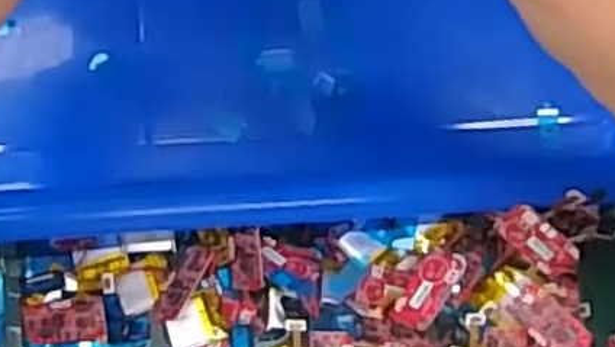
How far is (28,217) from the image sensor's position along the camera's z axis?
0.337m

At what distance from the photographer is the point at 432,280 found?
325mm

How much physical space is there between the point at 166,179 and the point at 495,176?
125mm

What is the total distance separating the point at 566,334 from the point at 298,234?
9.9 centimetres

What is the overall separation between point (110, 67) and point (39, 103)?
0.029 m

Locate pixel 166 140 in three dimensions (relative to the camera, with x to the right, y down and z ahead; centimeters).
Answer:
(-5.3, -1.2, 35.5)

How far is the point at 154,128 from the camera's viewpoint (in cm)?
35.2

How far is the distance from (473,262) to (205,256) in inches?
3.86

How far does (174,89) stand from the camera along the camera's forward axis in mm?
354

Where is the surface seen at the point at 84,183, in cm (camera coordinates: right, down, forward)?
(-8.2, 0.4, 34.6)

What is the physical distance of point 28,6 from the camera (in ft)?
1.078

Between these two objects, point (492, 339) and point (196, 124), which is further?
point (196, 124)

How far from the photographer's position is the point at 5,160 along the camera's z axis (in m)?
0.331

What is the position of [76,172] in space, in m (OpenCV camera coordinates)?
(-0.085, 0.000, 0.344)

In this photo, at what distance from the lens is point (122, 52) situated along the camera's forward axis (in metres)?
0.345

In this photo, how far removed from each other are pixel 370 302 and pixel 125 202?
0.327ft

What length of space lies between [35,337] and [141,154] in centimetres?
7.7

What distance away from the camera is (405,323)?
0.318 meters

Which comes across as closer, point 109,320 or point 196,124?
point 109,320

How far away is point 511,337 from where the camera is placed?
322mm
